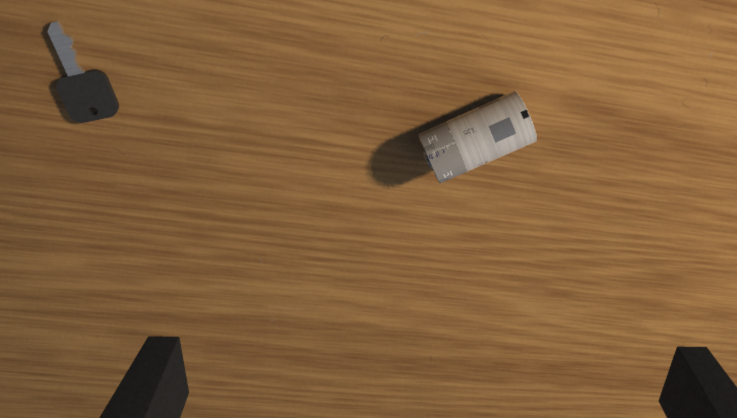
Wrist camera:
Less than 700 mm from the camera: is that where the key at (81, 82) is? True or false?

true

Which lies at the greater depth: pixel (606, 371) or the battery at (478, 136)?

pixel (606, 371)

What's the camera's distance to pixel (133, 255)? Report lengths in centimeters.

32.9 cm

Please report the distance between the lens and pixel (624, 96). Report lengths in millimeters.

308 mm

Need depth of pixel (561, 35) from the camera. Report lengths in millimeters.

289 mm

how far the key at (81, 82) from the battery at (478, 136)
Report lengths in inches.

6.9 in

